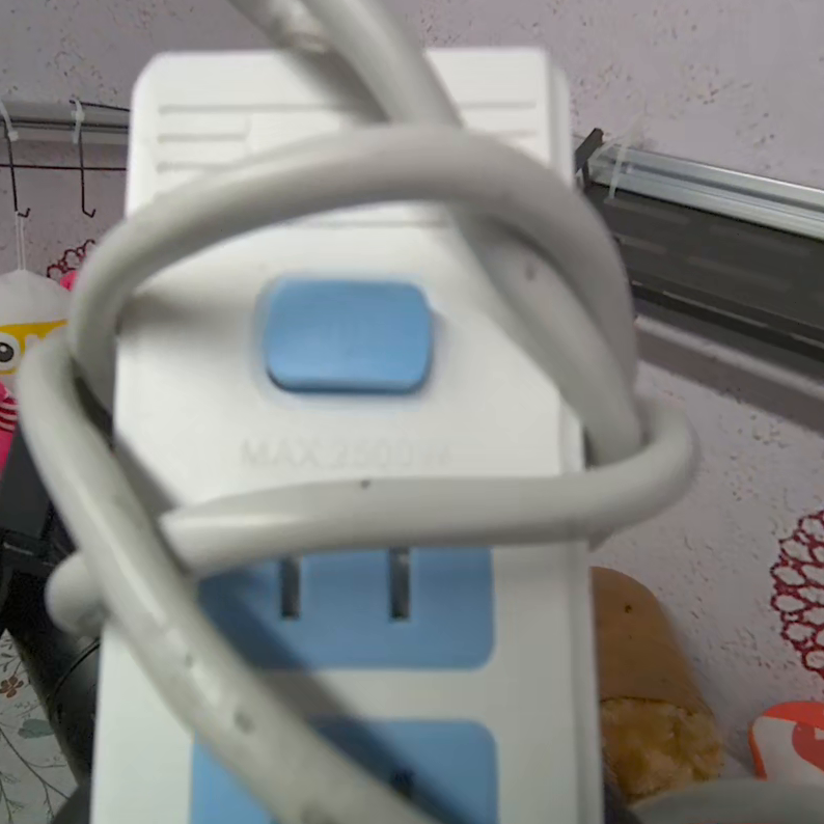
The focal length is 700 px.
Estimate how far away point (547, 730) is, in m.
0.08
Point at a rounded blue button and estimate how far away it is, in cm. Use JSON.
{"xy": [348, 337], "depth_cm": 8.1}
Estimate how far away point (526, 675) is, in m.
0.08
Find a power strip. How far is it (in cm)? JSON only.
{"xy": [357, 461], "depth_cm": 8.0}
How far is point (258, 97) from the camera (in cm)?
8.7
